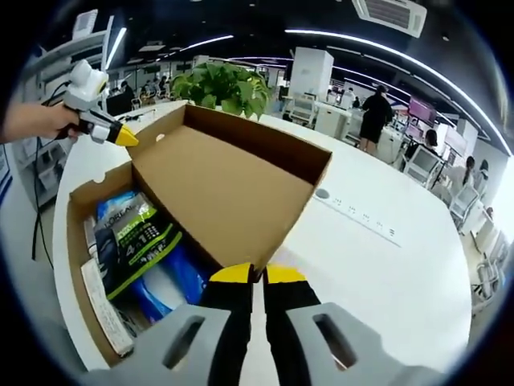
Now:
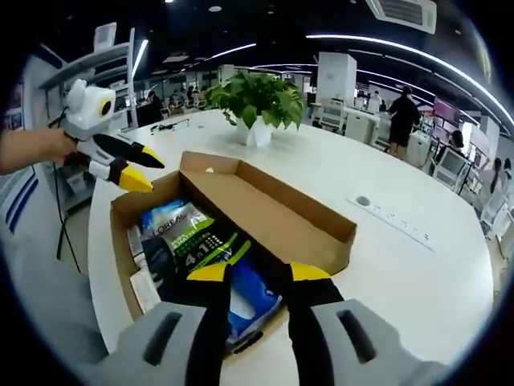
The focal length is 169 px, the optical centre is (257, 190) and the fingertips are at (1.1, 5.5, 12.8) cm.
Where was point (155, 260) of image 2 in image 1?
[103, 250]
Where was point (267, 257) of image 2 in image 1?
[197, 248]
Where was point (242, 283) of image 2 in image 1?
[177, 274]
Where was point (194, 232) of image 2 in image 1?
[137, 223]
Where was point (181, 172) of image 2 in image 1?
[132, 163]
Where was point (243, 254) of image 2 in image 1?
[175, 244]
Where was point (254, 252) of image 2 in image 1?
[188, 243]
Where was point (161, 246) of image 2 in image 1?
[109, 237]
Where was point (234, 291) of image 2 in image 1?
[170, 282]
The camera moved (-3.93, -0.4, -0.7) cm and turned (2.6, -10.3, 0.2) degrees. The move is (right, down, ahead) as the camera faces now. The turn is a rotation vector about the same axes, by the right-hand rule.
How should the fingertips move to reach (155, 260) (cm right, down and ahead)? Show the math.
In image 1: (103, 250)
Lens distortion: too large to triangulate
Depth ≈ 17.7 cm
Right of the camera ≈ -13.2 cm
Down from the camera ≈ 9.1 cm
From the fingertips = (right, down, depth) - fingertips = (-13.2, 9.1, 17.7) - (1.1, 5.5, 12.8) = (-14.3, 3.6, 4.9) cm
Would closing now pinch that exact spot? no
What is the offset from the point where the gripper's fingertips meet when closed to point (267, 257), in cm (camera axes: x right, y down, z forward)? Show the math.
In image 1: (197, 248)
Lens distortion: too large to triangulate
Depth ≈ 16.6 cm
Right of the camera ≈ 1.1 cm
Down from the camera ≈ 7.0 cm
From the fingertips = (right, down, depth) - fingertips = (1.1, 7.0, 16.6) - (1.1, 5.5, 12.8) = (0.0, 1.5, 3.8) cm
Would closing now pinch that exact spot? no
